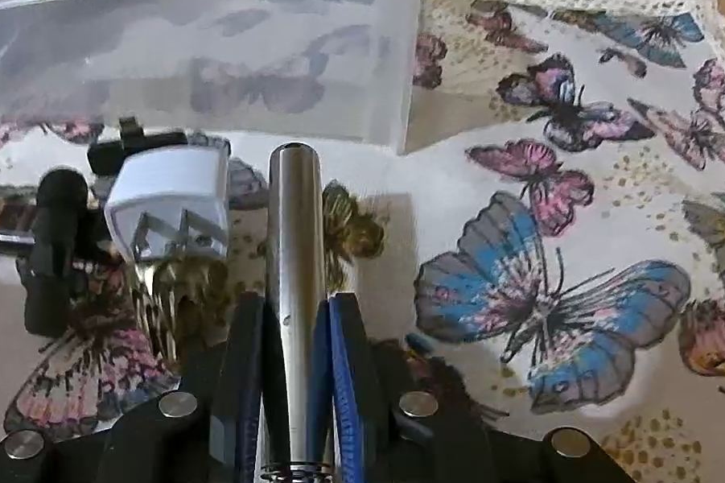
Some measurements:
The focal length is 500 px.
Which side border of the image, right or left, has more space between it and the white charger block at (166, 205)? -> Right.
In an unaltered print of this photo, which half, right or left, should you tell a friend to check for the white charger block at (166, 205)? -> Left.
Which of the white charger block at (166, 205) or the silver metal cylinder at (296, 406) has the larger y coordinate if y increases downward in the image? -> The silver metal cylinder.
